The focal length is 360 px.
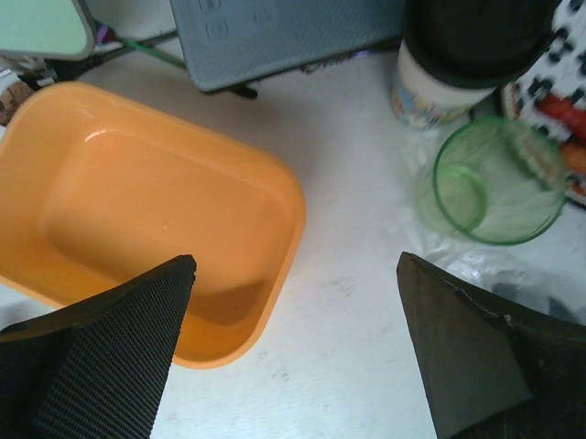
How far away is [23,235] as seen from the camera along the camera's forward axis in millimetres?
309

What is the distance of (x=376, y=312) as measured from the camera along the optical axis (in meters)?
0.311

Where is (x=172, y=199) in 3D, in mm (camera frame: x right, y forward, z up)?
(-113, 329, 20)

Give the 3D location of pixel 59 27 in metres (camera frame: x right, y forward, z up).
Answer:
(-0.187, 0.281, 0.153)

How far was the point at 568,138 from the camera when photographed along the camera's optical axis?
0.938 ft

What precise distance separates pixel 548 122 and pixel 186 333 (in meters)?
0.338

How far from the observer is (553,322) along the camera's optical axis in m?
0.078

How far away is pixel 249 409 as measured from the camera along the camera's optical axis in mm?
307

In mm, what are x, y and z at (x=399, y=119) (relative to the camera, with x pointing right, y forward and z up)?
(95, 326, 93)

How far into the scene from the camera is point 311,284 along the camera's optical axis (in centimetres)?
31.6

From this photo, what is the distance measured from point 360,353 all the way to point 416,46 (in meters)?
0.239

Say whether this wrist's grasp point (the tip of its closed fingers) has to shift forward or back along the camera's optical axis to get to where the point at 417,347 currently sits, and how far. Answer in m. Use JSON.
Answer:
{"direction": "back", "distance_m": 0.023}

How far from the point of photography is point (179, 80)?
344 millimetres

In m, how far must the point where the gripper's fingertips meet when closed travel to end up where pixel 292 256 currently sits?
0.113

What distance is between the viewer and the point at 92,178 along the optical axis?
0.334 meters

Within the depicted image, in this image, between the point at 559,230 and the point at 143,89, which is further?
the point at 143,89

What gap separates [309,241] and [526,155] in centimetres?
17.7

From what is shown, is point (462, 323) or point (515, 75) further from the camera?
point (515, 75)

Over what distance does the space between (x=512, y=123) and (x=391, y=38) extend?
120mm

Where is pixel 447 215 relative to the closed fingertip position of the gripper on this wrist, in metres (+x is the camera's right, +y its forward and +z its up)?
(0.101, 0.076, 0.022)

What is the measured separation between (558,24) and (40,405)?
14.93 inches

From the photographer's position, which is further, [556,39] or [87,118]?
[87,118]

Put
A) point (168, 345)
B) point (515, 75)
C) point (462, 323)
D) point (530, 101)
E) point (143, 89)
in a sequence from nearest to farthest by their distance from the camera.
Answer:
1. point (462, 323)
2. point (168, 345)
3. point (515, 75)
4. point (530, 101)
5. point (143, 89)

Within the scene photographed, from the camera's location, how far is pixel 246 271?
319 millimetres

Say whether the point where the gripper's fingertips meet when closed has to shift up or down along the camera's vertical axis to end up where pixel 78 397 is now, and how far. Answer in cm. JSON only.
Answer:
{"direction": "down", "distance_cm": 1.8}

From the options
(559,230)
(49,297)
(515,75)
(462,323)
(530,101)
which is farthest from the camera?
(559,230)

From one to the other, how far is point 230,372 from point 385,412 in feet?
0.446
